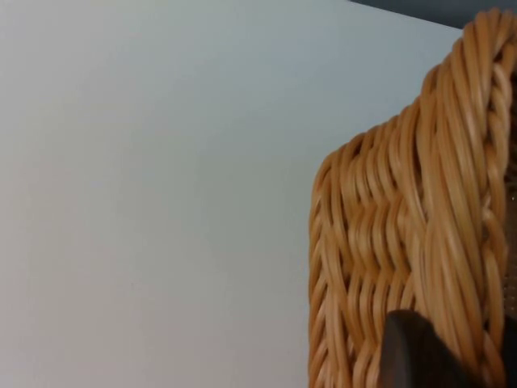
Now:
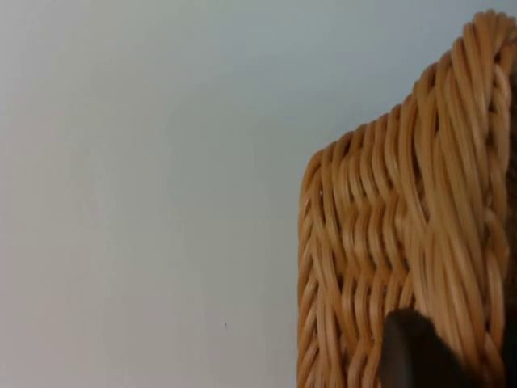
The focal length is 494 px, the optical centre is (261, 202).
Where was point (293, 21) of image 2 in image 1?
[310, 160]
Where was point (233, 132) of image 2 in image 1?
[256, 257]
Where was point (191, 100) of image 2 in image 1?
[220, 230]
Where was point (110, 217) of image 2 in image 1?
[143, 337]
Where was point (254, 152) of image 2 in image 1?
[275, 276]
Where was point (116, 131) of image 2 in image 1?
[154, 258]
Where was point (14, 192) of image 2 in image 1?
[63, 315]
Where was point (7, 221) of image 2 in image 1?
[55, 341]
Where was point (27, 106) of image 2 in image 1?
[82, 238]
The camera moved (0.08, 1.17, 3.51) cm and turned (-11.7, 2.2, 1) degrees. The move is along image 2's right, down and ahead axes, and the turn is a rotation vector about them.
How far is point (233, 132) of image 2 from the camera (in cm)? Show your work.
Same point in image 1: (256, 257)
Lens distortion: small
With the camera's turn undone = (256, 257) rotated by (11.7, -2.2, -1) degrees = (237, 156)
Shift in y = 156 - 132 = 24 px
Pixels from centre = 156 - 202 = -46 px
Depth = (focal length × move down - pixels from centre × move ahead) / shift = (494 × 1.17 - (-46) × 3.51) / 24 = (577.98 - (-161.46)) / 24 = 739.44 / 24 = 30.8 cm
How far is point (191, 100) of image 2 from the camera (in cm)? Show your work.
Same point in image 1: (220, 230)
Lens distortion: small
With the camera's turn undone = (220, 230) rotated by (11.7, -2.2, -1) degrees = (200, 129)
Shift in y = 129 - 100 = 29 px
Pixels from centre = 129 - 202 = -73 px
Depth = (focal length × move down - pixels from centre × move ahead) / shift = (494 × 1.17 - (-73) × 3.51) / 29 = (577.98 - (-256.23)) / 29 = 834.21 / 29 = 28.8 cm
